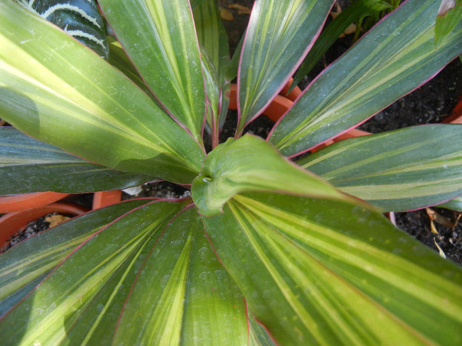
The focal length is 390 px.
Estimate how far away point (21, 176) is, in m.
0.24
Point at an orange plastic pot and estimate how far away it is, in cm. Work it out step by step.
Pixel: (286, 105)
Edge pixels: (230, 87), (369, 134)
Size in the image = √((369 - 230)² + (134 - 87)²) = 147 px
Real size ≈ 12.6 cm
Depth = focal length · real size / size in the image = 390 · 12.6 / 147 = 33.4 cm
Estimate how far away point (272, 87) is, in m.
0.27
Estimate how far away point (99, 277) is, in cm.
22.4
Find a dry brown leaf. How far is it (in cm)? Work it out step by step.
Pixel: (440, 219)
Edge pixels: (425, 209), (455, 227)
Size in the image = √((455 - 425)² + (227 - 209)²) = 35 px
Real size ≈ 3.0 cm
Depth = focal length · real size / size in the image = 390 · 3.0 / 35 = 33.4 cm
